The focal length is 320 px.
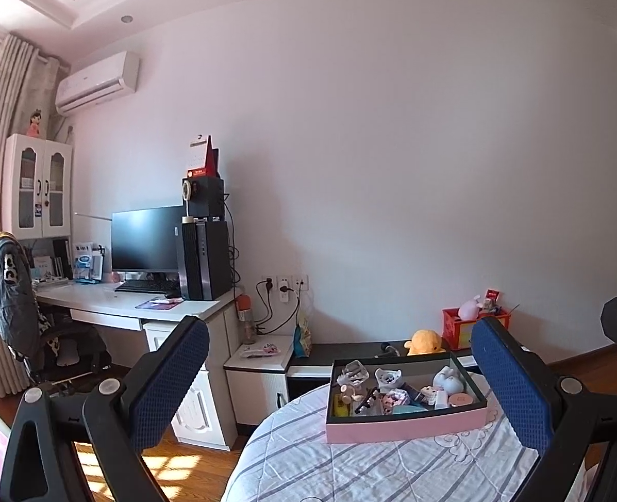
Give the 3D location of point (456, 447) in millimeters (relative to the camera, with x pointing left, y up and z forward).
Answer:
(-228, -324, 400)

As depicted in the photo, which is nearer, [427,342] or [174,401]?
[174,401]

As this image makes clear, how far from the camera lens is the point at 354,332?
166.9 cm

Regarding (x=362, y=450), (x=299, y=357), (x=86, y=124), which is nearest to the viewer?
(x=362, y=450)

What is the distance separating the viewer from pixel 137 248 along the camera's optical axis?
64.58 inches

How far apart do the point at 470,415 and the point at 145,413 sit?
0.533 metres

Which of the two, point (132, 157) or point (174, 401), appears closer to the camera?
point (174, 401)

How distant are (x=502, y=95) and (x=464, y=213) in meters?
0.780

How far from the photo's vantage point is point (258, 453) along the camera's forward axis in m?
0.442

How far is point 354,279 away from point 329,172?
0.576m

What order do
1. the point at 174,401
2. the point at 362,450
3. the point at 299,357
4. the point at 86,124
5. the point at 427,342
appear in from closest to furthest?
1. the point at 174,401
2. the point at 362,450
3. the point at 427,342
4. the point at 299,357
5. the point at 86,124

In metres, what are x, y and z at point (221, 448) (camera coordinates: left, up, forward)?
(0.435, -0.947, 1.275)

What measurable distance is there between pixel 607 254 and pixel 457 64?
5.284 feet

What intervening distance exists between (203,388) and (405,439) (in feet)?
3.414

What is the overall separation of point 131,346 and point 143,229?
2.947ft

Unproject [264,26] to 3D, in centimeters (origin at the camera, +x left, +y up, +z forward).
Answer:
(30.8, 138.3, 160.7)

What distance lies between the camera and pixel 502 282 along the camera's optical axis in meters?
1.540

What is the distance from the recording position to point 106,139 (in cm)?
182.0

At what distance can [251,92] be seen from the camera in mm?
1650

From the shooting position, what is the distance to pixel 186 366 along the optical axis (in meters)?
0.096

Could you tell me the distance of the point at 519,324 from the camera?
1540 mm

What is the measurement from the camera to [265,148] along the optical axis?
166.0 centimetres

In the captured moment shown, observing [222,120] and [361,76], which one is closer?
[361,76]
